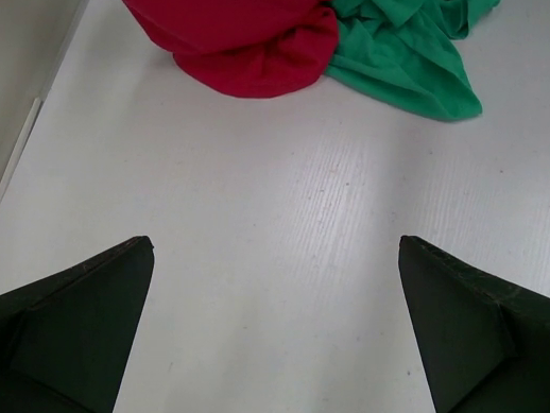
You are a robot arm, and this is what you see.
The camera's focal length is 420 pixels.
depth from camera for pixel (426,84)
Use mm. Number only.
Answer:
391
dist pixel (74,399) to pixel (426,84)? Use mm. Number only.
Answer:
385
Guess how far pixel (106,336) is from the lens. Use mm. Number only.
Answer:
117
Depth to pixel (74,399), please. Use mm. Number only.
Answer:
101
